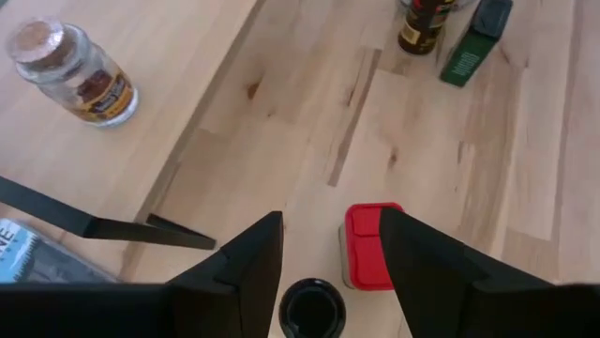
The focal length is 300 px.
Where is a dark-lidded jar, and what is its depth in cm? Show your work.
Location: (312, 308)
Opposite edges: (279, 307), (344, 307)
Apparent span = 344 - 279 = 65 px
Physical span: about 4.2 cm
Distance from the camera = focal length * physical span / apparent span = 300 * 4.2 / 65 = 19.4 cm
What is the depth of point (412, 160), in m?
0.339
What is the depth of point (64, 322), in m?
0.036
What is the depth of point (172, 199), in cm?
33.2
